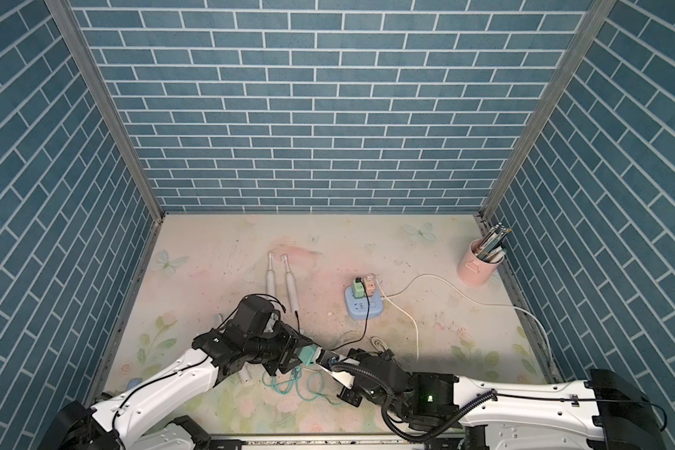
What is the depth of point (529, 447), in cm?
57.0
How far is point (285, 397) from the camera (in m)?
0.84
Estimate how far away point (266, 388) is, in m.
0.85
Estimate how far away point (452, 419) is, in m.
0.52
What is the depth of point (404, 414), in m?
0.60
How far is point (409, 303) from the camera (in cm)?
100.9
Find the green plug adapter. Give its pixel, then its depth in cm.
(358, 291), 94.9 cm
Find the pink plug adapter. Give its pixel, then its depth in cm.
(370, 280), 96.1 cm
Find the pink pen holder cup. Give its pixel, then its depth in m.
(480, 258), 1.002 m
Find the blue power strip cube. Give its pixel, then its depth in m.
(357, 307), 0.966 m
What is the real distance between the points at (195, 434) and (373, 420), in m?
0.40
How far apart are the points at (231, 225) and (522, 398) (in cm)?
96.9
